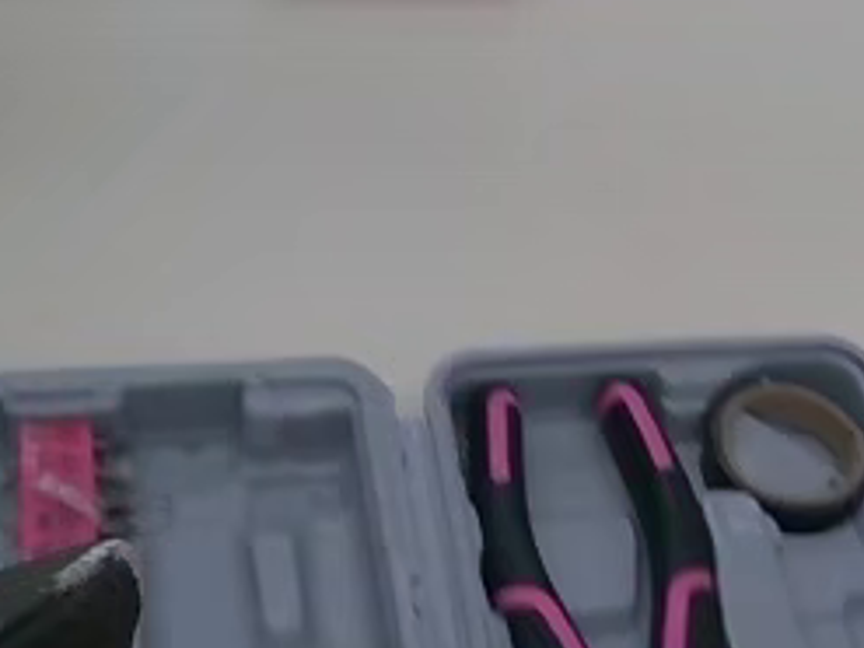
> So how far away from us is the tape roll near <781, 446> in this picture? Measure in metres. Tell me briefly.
Along the camera's viewing axis, the tape roll near <781, 446> is 0.348 metres out.
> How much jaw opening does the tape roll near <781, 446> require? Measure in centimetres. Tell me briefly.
The tape roll near <781, 446> is approximately 4.3 centimetres in width.
